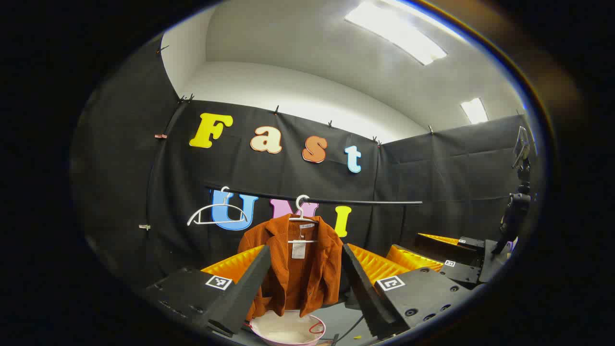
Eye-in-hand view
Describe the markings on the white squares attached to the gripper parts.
They have black, blocky patterns like printed fiducial tags.
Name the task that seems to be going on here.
Handling clothes on a hanging rail
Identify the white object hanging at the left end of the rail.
It is an empty white clothes hanger.
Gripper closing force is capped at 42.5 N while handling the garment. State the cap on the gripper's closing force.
42.5 N
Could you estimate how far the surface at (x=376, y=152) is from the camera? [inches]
57.1 inches
